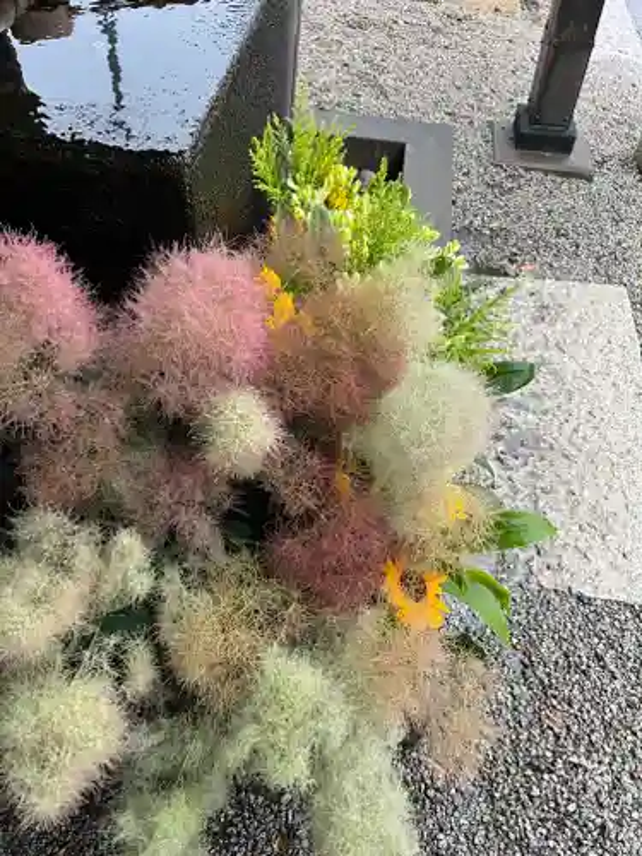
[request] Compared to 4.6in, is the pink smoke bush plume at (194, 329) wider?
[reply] yes
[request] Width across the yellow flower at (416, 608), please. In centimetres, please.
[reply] about 9.2cm
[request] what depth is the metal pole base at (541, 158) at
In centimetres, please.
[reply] about 344.2cm
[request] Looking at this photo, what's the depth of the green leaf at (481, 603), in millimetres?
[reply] about 1755mm
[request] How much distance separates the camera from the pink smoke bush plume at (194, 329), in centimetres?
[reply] about 142.7cm
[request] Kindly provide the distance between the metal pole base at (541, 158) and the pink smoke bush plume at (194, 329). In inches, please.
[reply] about 86.4in
